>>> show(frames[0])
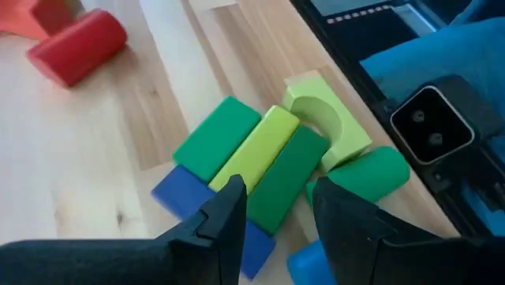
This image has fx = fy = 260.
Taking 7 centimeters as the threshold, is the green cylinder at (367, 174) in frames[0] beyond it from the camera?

Yep.

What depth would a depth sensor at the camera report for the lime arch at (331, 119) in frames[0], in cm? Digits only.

17.2

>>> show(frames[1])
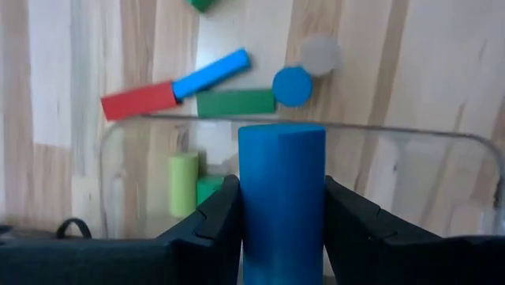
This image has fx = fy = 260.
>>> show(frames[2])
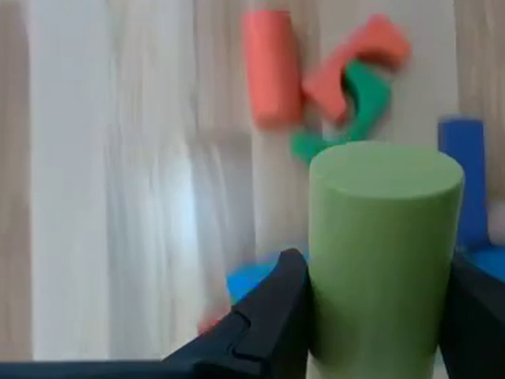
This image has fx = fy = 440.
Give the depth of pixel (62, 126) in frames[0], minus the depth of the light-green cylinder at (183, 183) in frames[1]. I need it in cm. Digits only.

-6.8

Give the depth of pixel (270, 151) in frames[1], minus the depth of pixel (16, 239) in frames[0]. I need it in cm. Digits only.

-6.2

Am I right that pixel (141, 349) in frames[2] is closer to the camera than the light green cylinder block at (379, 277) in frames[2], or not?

Nope.

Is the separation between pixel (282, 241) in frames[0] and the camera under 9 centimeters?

Nope.

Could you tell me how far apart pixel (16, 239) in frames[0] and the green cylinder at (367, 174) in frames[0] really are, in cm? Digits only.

20.5

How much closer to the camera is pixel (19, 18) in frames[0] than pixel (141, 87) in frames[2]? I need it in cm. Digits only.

9.4

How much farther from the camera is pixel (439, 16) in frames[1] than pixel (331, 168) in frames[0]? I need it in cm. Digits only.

6.6

